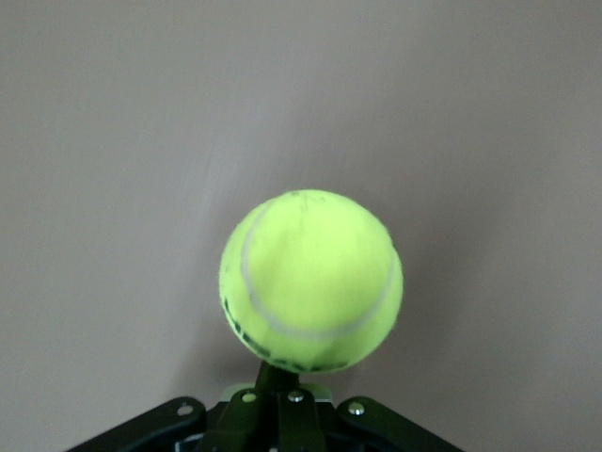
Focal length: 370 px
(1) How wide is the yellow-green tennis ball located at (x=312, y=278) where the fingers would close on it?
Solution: 7 cm
